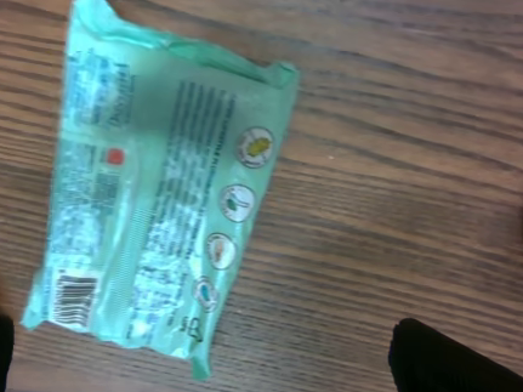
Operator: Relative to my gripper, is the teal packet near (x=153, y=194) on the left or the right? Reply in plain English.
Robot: Aligning the TCP with the teal packet near (x=153, y=194) requires a shift to the left.
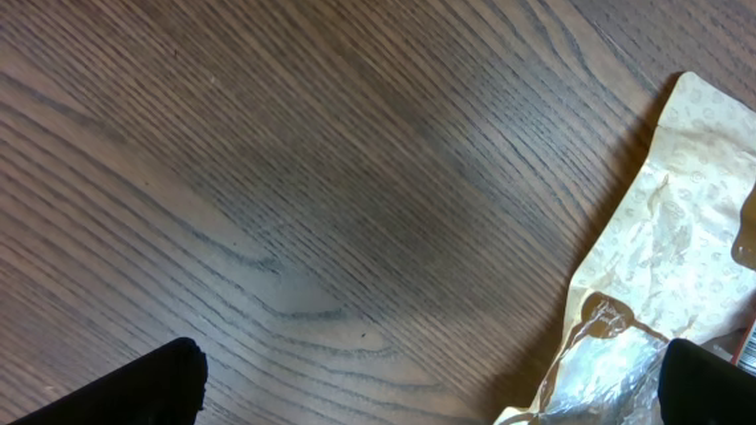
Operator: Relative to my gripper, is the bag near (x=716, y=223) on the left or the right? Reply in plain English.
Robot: Aligning the TCP with the bag near (x=716, y=223) requires a shift to the right.
